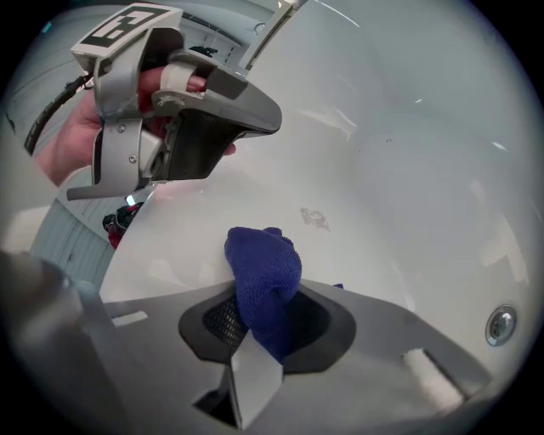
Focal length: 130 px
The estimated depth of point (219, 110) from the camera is 2.7 inches.
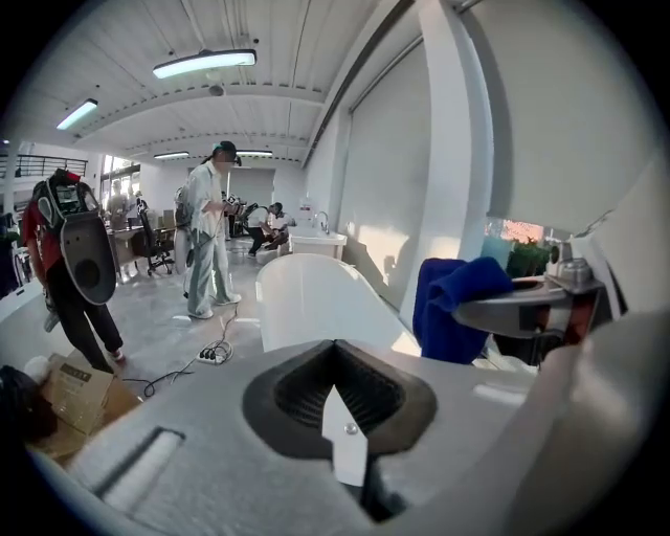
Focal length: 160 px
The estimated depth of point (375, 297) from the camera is 36.4 inches.
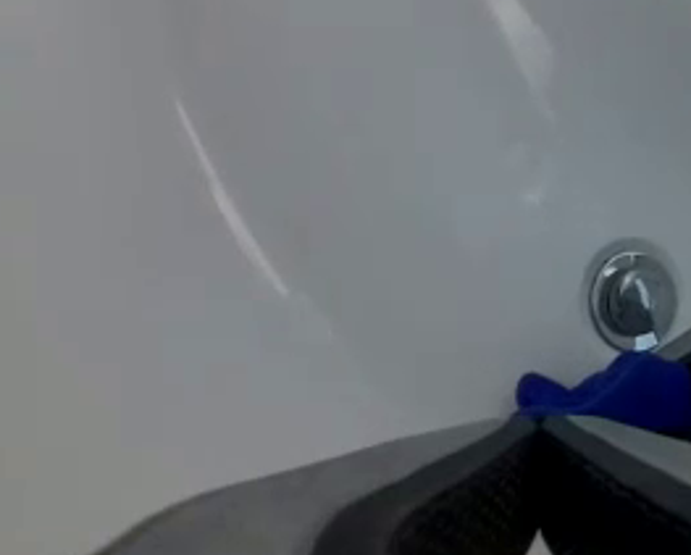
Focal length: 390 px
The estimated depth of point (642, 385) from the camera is 5.2 inches.
